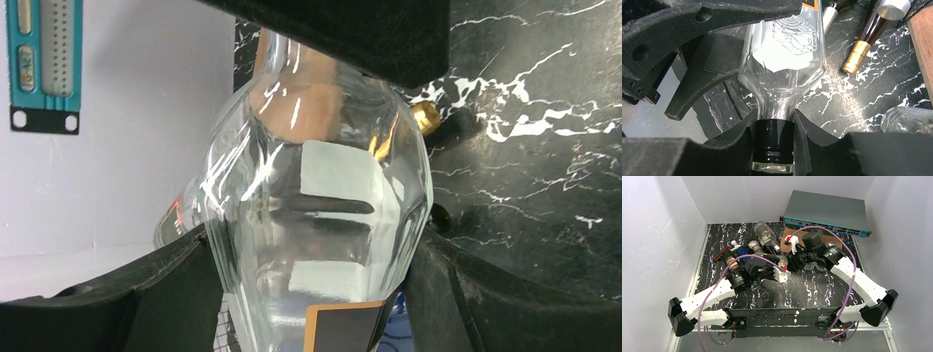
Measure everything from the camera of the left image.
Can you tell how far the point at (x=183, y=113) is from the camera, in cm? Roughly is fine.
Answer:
~64 cm
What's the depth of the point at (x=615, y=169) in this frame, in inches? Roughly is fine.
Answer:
~10 in
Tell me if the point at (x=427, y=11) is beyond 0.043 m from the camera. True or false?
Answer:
true
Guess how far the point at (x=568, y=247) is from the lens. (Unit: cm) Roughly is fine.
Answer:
~28 cm
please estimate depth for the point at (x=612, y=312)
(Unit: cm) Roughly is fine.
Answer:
~4 cm
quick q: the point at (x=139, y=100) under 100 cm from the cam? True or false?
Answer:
true
